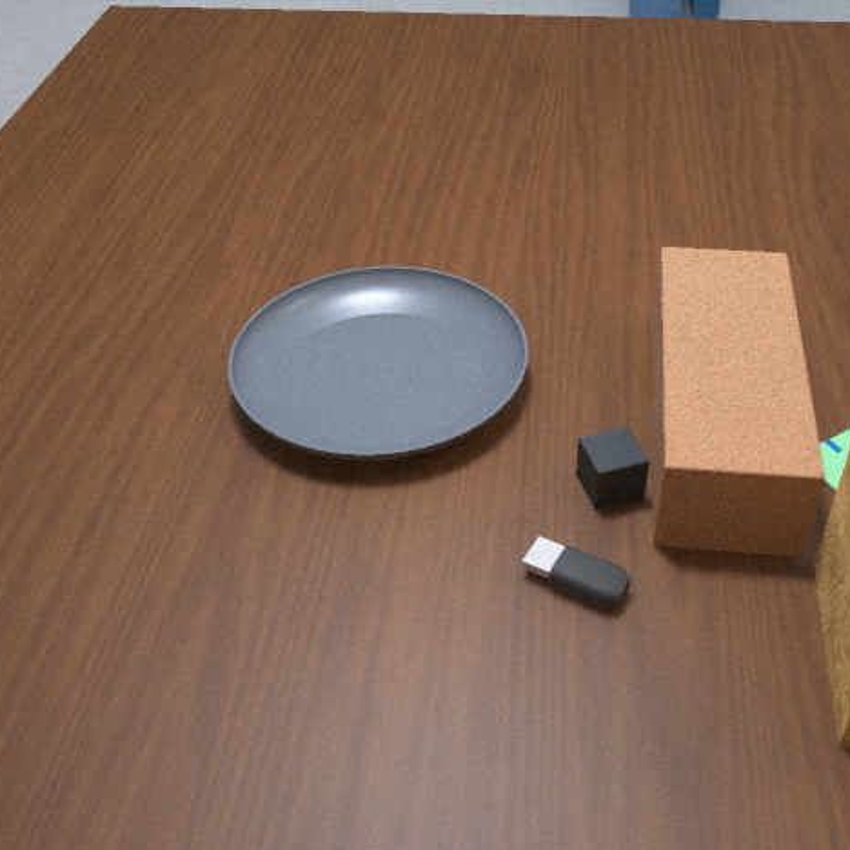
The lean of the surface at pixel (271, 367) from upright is 69°.
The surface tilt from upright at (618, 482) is 0°.
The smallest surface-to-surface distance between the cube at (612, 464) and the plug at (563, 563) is 4.0 cm.
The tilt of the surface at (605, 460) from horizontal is 1°.
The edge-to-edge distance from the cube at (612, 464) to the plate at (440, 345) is 5.6 cm.
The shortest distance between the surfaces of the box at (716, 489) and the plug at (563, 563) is 3.2 cm.
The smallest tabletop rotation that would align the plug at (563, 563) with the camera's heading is 56°.
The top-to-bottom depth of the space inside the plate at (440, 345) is 2.0 cm.
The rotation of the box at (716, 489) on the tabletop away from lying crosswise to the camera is 81°.
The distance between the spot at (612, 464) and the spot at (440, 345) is 17.8 cm.
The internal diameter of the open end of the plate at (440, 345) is 18.8 cm.
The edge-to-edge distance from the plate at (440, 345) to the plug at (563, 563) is 8.4 cm.
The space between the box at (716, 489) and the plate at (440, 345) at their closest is 8.1 cm.
